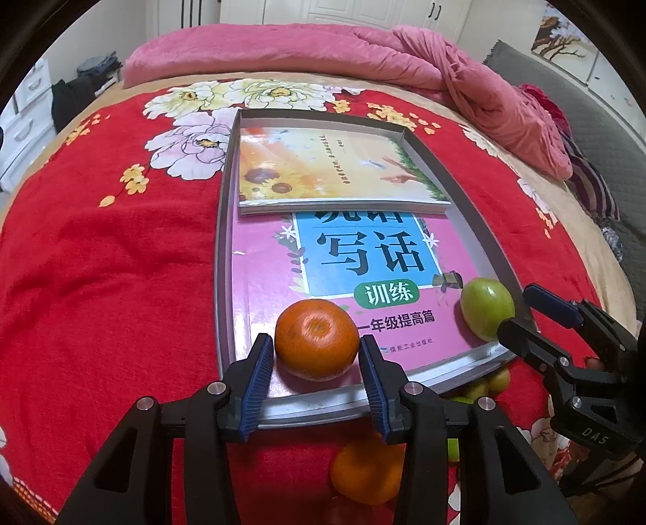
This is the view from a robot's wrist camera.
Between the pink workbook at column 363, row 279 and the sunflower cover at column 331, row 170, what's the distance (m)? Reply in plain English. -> A straight line from the pink workbook at column 363, row 279 to the sunflower cover at column 331, row 170 would be 0.114 m long.
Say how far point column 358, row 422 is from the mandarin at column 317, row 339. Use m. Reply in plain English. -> The distance separating point column 358, row 422 and the mandarin at column 317, row 339 is roughly 0.065 m.
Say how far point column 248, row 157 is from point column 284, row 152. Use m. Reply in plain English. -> distance from point column 248, row 157 to point column 284, row 152 is roughly 0.037 m
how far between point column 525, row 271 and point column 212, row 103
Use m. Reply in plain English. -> The real-world distance between point column 525, row 271 and point column 212, row 103 is approximately 0.461 m.
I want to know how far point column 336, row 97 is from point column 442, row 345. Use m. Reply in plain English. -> The distance of point column 336, row 97 from point column 442, row 345 is about 0.387 m.
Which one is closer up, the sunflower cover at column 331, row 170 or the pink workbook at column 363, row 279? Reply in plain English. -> Weighing the sunflower cover at column 331, row 170 against the pink workbook at column 363, row 279 for camera distance, the nearer is the pink workbook.
